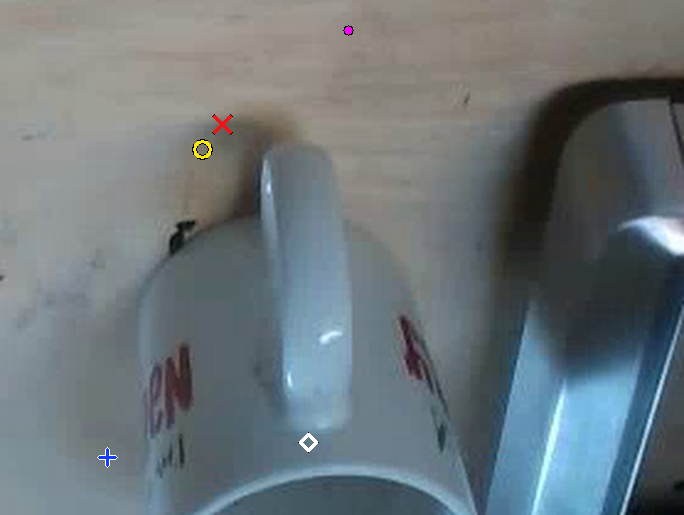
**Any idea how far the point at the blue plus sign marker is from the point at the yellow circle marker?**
Approx. 12.2 centimetres

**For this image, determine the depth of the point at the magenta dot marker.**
Approx. 38.3 centimetres

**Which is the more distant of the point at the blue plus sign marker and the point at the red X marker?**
The point at the blue plus sign marker

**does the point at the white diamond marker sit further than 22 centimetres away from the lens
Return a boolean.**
True

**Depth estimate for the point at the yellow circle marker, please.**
Approx. 40.1 centimetres

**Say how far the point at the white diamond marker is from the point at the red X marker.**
Approx. 9.3 centimetres

